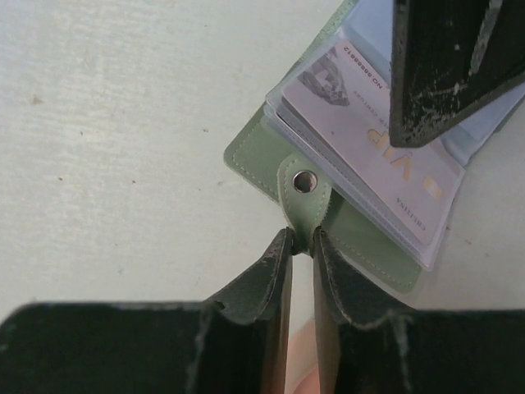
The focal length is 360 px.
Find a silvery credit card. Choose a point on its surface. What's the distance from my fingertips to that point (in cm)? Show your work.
Where the fingertips would meet: at (301, 237), depth ≈ 14.9 cm
Silvery credit card: at (335, 96), depth ≈ 14.6 cm
Ahead = object depth - fingertip depth = 14.6 - 14.9 = -0.3 cm
Right of the fingertips ≈ 1.4 cm
Down from the fingertips ≈ -5.8 cm
Total distance = sqrt(ahead^2 + right^2 + down^2) = sqrt((-0.3)^2 + 1.4^2 + (-5.8)^2) = 6.0 cm
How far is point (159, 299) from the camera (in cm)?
18.1
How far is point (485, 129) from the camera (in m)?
0.185
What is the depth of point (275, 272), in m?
0.096
